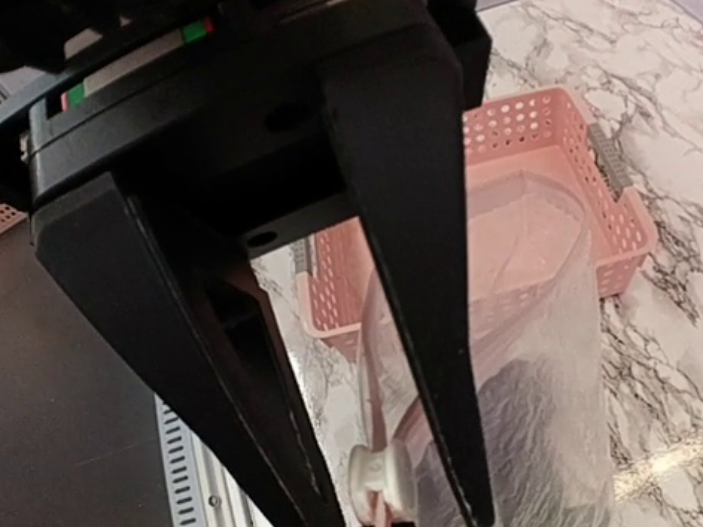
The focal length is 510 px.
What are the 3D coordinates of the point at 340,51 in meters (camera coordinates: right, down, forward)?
(-0.002, -0.031, 0.070)

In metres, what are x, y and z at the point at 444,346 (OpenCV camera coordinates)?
(0.014, 0.012, 0.075)

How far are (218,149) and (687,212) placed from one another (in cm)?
51.3

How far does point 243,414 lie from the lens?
0.075 m

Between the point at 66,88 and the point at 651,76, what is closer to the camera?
the point at 66,88

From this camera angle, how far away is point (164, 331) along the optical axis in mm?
74

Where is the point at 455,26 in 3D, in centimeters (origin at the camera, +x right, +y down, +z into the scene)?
(2.0, -4.8, 9.4)

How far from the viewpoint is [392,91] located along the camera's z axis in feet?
0.228

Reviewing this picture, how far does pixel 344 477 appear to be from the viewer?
41.2 cm

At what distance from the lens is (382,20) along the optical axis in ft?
0.232

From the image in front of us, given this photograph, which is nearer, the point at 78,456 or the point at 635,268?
the point at 635,268

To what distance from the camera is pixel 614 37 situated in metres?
0.599

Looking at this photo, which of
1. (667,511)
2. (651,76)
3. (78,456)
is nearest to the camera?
(667,511)

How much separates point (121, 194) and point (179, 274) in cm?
1.5

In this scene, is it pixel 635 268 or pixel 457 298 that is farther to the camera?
pixel 635 268

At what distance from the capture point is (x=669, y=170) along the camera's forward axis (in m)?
0.474

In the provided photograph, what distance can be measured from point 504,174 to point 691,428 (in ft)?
1.030

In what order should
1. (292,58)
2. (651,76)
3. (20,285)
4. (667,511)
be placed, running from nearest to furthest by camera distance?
(292,58) < (667,511) < (651,76) < (20,285)

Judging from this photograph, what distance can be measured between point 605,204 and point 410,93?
428mm

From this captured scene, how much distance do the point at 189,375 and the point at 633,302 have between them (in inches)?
17.41

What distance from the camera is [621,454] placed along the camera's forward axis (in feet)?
1.168

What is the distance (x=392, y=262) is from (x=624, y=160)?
525 mm

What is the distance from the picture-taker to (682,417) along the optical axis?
0.352 meters
